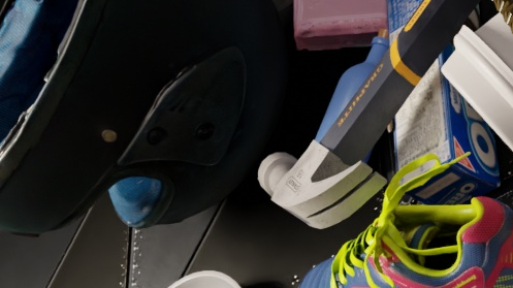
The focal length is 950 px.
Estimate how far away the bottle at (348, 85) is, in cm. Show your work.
Endpoints: (388, 38), (315, 137)
Real span ≈ 10.3 cm
Apparent span = √((388 − 315)² + (137 − 38)²) = 123 px
Depth = focal length × real span / apparent span = 950 × 10.3 / 123 = 79.6 cm
